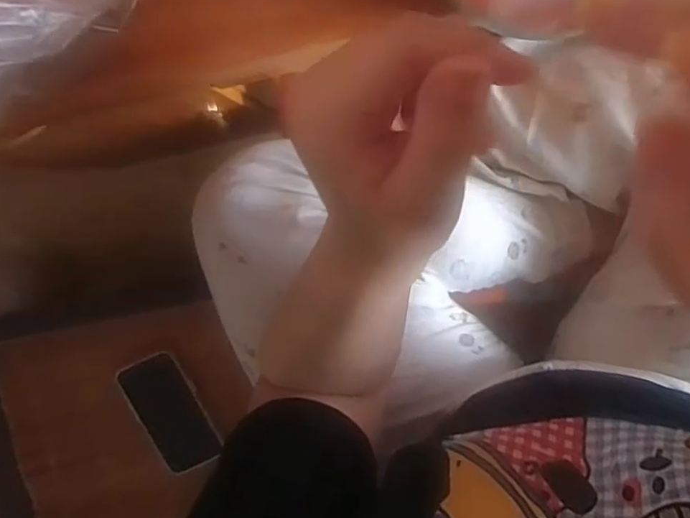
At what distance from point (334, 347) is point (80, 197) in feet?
2.696

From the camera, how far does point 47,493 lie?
68.7 cm

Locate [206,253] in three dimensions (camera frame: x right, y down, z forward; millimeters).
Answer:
(-120, -6, 483)

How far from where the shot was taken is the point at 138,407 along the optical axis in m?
0.679

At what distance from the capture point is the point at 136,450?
691 mm

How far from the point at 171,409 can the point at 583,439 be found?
500mm

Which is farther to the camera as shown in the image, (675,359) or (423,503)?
(675,359)

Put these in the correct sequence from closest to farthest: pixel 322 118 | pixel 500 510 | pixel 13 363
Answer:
pixel 322 118
pixel 500 510
pixel 13 363

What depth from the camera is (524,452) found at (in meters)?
0.348

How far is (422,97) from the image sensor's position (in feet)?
0.518

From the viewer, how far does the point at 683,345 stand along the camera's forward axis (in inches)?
18.47

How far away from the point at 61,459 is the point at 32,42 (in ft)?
1.983

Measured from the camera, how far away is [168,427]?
0.697 m

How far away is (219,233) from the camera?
0.469 m

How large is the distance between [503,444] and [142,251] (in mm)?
835

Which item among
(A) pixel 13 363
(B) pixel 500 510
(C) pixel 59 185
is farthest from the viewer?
(C) pixel 59 185

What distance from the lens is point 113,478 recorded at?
694mm

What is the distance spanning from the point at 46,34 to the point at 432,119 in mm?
173

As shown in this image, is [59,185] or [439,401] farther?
[59,185]

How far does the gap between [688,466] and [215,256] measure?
35.8 centimetres

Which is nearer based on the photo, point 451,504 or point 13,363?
point 451,504

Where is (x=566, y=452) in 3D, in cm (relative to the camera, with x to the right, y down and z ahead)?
(13.5, 11.7, 34.9)

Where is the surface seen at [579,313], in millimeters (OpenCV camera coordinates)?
(228, 52, 551)
